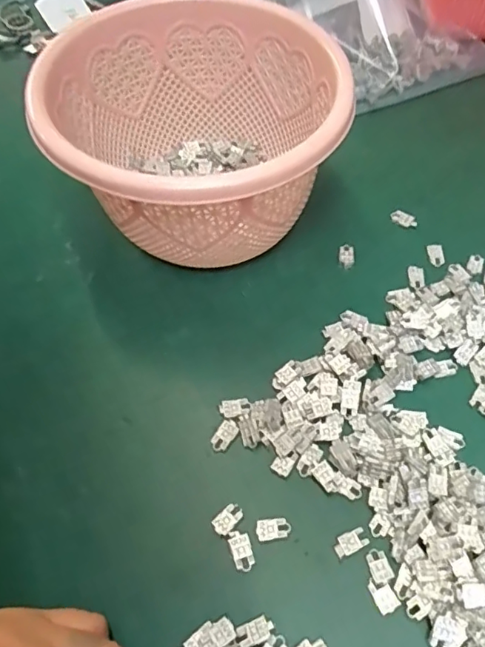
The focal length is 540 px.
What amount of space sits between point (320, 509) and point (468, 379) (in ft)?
0.330

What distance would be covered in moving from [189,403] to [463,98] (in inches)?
12.05

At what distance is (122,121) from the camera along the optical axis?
0.324 metres

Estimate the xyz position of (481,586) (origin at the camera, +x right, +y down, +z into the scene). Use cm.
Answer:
(9.2, 10.1, 19.5)

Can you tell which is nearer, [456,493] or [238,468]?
[456,493]

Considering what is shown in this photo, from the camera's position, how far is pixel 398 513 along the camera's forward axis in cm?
22.1

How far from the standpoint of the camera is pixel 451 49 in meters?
0.404

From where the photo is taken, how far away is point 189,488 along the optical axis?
23.8 centimetres

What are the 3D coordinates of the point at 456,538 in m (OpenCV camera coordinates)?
(0.086, 0.087, 0.205)

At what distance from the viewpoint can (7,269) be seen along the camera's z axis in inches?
11.91

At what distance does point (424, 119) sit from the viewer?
37.6 cm

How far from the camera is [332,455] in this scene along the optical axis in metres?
0.238

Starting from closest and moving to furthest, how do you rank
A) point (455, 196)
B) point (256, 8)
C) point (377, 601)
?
point (377, 601), point (256, 8), point (455, 196)

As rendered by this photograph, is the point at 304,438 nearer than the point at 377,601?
No

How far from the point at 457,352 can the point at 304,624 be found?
0.147 metres

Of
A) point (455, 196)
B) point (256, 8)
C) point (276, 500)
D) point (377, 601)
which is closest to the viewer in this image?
point (377, 601)

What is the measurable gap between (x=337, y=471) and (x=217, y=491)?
54 millimetres

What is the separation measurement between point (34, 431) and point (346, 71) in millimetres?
221

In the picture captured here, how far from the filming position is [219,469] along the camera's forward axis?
0.799 feet

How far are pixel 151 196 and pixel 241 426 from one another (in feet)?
0.360

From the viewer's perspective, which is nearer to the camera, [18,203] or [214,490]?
[214,490]

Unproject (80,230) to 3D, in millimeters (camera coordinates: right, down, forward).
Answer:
(-93, -54, 325)

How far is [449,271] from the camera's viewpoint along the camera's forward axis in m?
0.298
